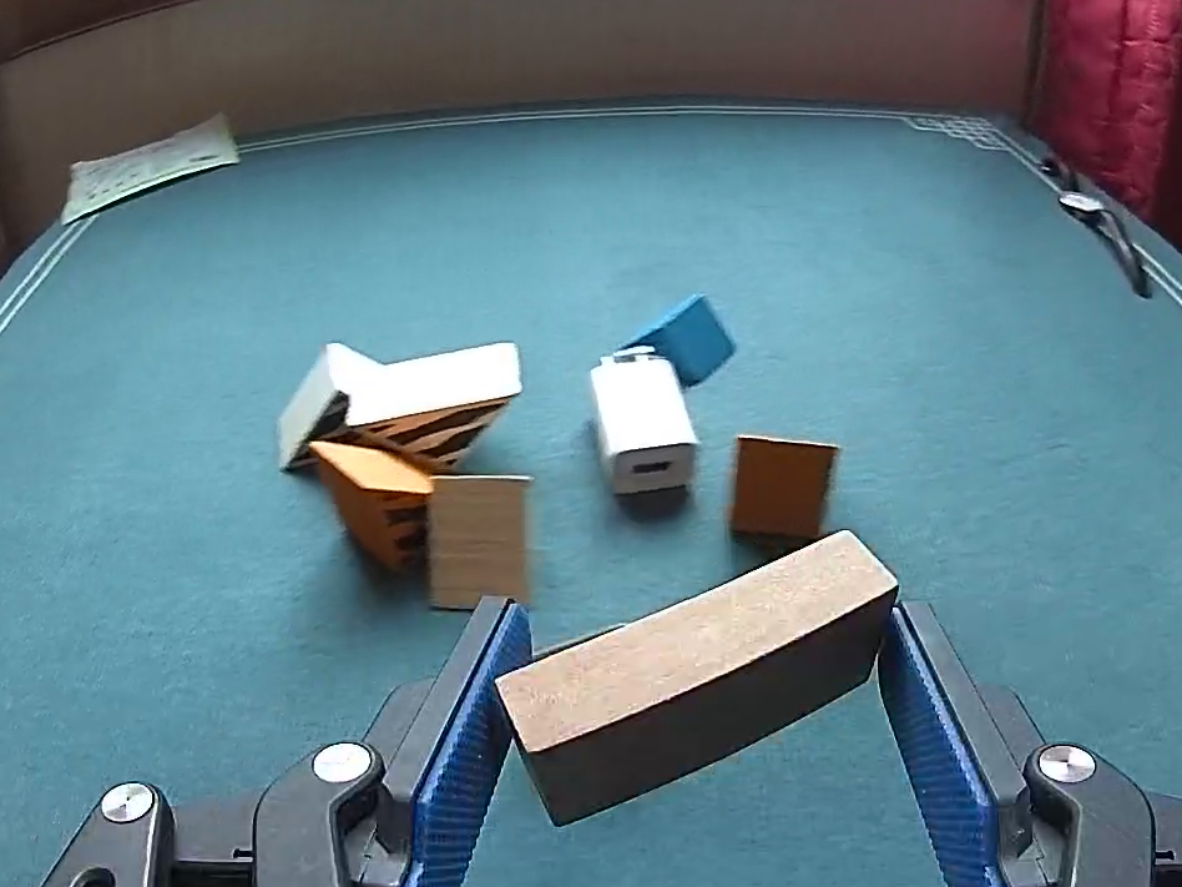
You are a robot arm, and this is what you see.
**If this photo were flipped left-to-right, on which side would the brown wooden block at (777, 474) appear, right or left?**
left

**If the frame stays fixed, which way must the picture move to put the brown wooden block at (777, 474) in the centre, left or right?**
left

